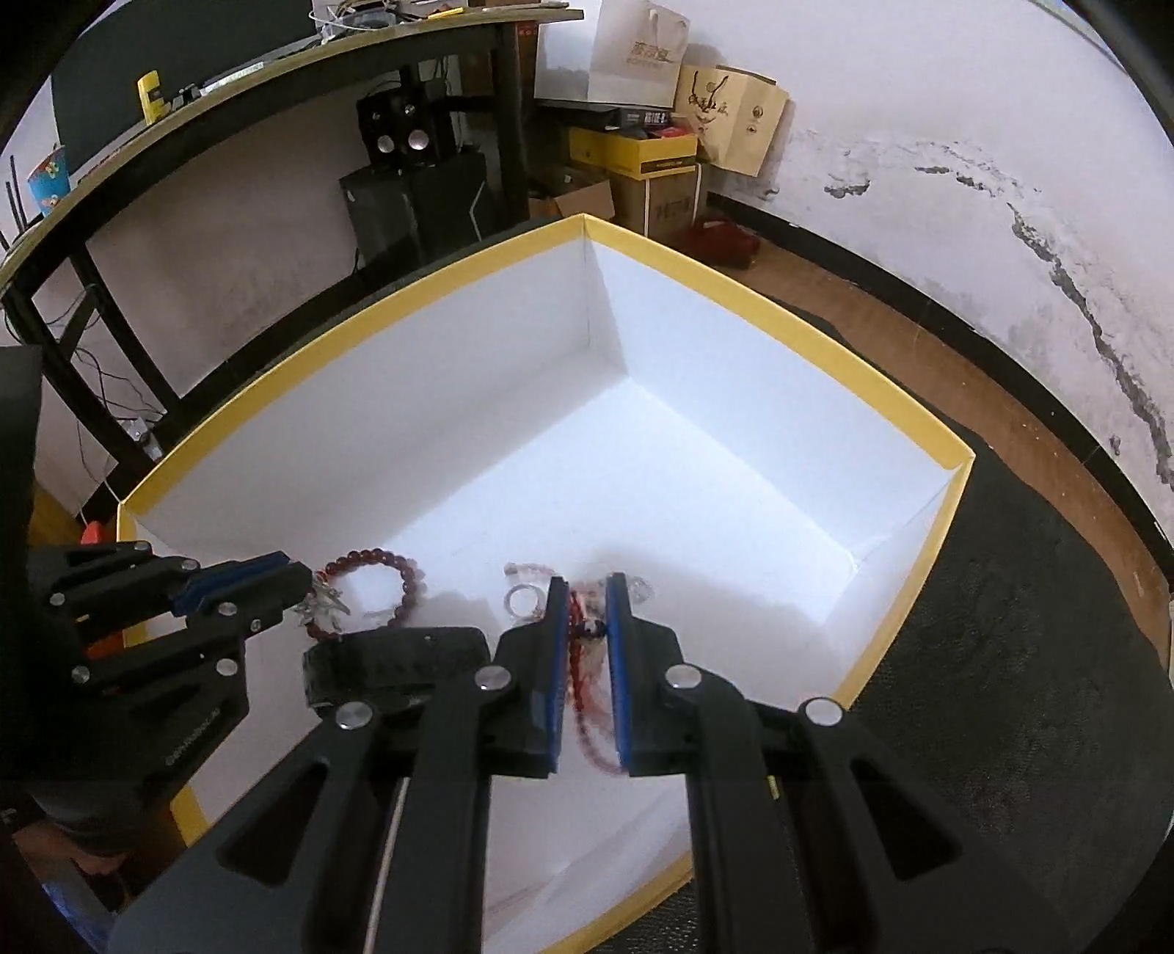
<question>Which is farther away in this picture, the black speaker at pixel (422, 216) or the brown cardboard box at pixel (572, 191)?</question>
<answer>the brown cardboard box</answer>
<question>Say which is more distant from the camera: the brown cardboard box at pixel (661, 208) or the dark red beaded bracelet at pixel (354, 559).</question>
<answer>the brown cardboard box</answer>
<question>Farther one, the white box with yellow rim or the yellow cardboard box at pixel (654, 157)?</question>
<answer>the yellow cardboard box</answer>
